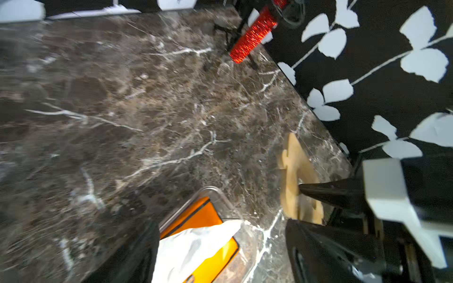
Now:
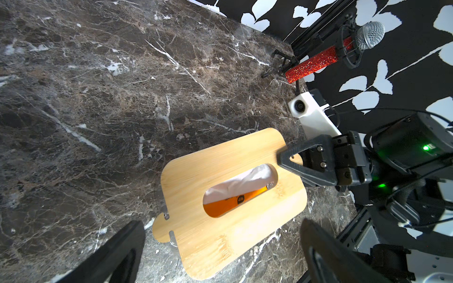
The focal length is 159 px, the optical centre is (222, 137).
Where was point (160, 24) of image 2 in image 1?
[42, 75]
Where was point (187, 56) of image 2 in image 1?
[96, 99]
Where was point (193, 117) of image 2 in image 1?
[126, 174]
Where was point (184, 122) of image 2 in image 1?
[116, 187]
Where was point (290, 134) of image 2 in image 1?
[258, 122]
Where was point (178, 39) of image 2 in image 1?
[75, 82]
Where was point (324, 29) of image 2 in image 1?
out of view
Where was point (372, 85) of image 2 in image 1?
[335, 21]
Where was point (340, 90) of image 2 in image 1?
[302, 40]
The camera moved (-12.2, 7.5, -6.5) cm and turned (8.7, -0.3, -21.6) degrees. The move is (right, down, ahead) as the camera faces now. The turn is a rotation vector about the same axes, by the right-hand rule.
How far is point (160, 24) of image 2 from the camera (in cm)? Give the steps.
Same point in image 1: (42, 75)
Lens distortion: small, but non-square pixels can throw off triangulation
Depth ≈ 36.5 cm
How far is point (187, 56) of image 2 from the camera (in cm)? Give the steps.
Same point in image 1: (96, 99)
Lens distortion: small, but non-square pixels can throw off triangulation
Depth ≈ 37.9 cm
